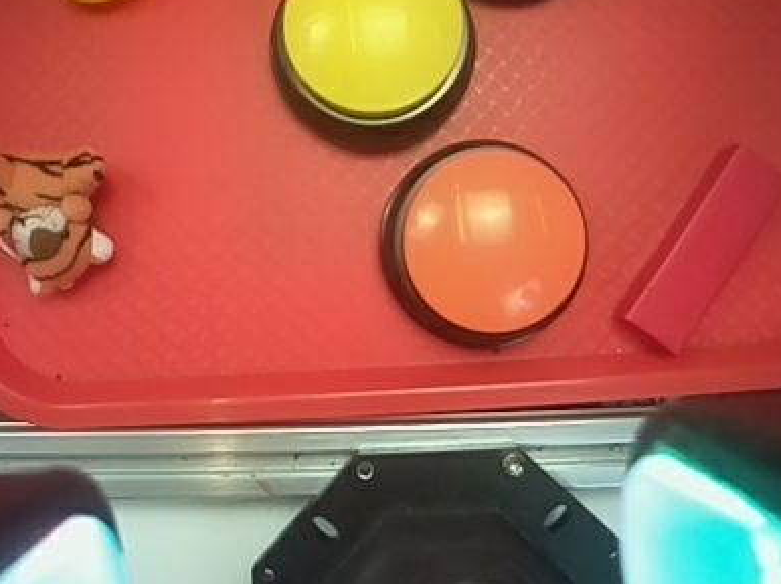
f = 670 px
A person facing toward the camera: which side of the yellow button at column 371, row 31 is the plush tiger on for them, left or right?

right

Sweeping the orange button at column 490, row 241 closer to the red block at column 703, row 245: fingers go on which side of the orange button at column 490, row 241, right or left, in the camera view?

left

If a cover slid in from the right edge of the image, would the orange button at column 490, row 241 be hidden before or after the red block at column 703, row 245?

after

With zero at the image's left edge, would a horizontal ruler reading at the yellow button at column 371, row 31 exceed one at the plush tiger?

yes

